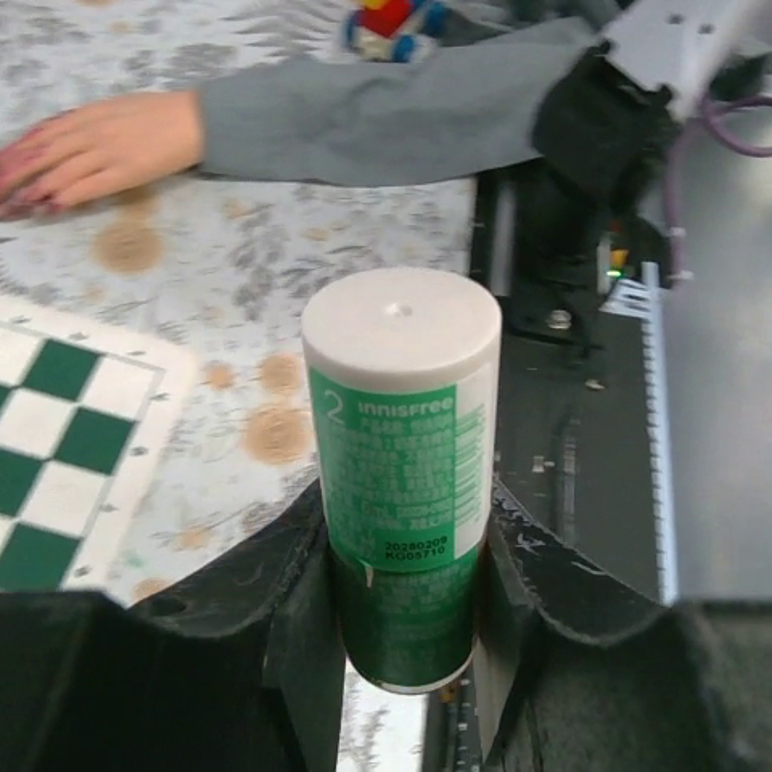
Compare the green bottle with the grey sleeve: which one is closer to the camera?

The green bottle

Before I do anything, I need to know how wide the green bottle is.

Approximately 22 mm

